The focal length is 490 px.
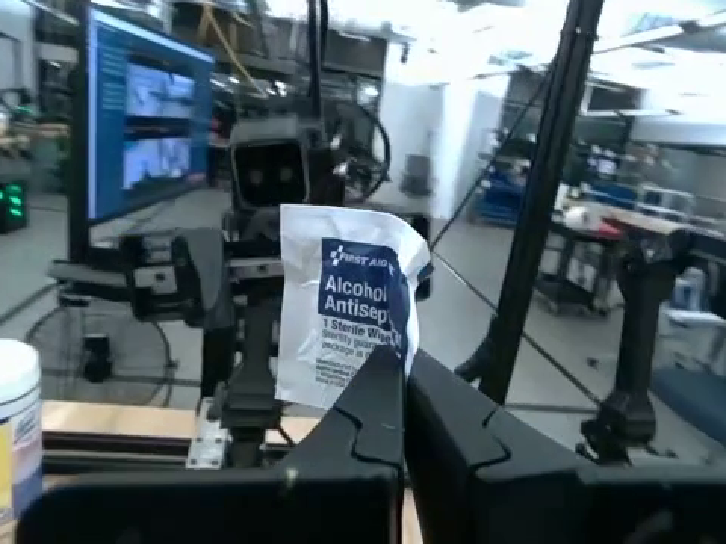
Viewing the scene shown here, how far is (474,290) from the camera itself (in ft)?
15.084

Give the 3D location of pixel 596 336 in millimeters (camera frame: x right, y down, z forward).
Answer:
(1909, 527, 4045)

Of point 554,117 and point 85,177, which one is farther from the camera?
point 85,177

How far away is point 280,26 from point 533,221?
453.3 centimetres

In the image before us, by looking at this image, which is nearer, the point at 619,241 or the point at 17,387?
the point at 17,387

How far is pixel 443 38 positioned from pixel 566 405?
3.908 metres

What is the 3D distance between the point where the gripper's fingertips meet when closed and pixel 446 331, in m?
3.566

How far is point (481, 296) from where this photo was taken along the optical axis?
4486mm

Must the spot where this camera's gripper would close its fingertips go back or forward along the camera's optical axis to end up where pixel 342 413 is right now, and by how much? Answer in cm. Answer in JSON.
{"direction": "back", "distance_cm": 3.7}

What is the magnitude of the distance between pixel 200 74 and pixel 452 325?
9.205ft

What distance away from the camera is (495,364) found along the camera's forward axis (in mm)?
721

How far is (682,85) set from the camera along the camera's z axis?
4.638 metres

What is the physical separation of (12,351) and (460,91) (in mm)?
5329

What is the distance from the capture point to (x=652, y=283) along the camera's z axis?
2.395 feet

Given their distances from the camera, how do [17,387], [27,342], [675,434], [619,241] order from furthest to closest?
[619,241] > [675,434] > [27,342] > [17,387]

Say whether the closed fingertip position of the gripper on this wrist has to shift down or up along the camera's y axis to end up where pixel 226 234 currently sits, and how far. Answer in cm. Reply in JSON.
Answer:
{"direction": "up", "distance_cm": 4.3}

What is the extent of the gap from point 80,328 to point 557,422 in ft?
7.726

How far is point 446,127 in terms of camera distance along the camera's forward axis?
5395mm

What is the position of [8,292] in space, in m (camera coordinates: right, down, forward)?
(-2.329, 0.134, 3.115)

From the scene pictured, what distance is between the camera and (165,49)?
3.773 ft

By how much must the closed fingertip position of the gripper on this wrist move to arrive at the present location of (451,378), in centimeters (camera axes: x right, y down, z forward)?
(0.9, -0.1, -2.4)

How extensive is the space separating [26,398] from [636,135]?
5.558 meters

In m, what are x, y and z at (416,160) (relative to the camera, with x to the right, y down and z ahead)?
(0.596, -1.244, 5.525)

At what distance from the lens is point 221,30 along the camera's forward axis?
4491 millimetres

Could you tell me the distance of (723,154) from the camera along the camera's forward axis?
4.368 m

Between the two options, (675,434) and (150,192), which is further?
(675,434)

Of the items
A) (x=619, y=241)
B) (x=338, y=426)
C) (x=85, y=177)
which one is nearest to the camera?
(x=338, y=426)
